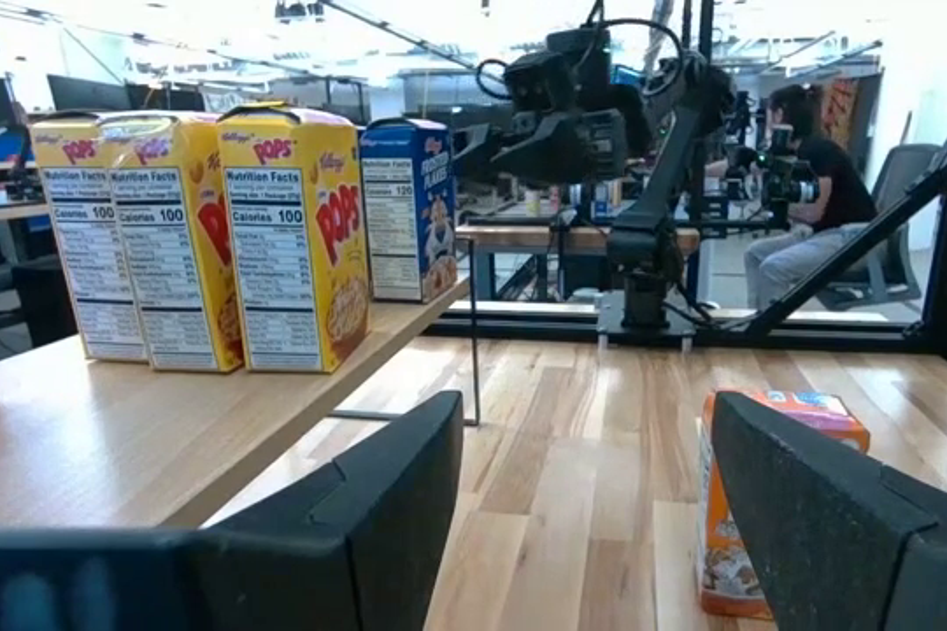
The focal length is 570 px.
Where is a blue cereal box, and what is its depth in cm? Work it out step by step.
Pixel: (405, 142)
Opposite edges: (404, 120), (417, 300)
Apparent size = sqrt((417 - 404)^2 + (300 - 120)^2) = 180 px
Physical size: about 12.2 cm
Distance = focal length * physical size / apparent size = 570 * 12.2 / 180 = 38.6 cm
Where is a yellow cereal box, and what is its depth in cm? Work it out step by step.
Pixel: (160, 142)
Opposite edges: (156, 113), (188, 369)
Apparent size = sqrt((188 - 156)^2 + (369 - 113)^2) = 258 px
Physical size: about 12.1 cm
Distance = focal length * physical size / apparent size = 570 * 12.1 / 258 = 26.7 cm
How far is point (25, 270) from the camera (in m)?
2.806
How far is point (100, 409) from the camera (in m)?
0.249
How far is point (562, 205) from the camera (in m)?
2.022
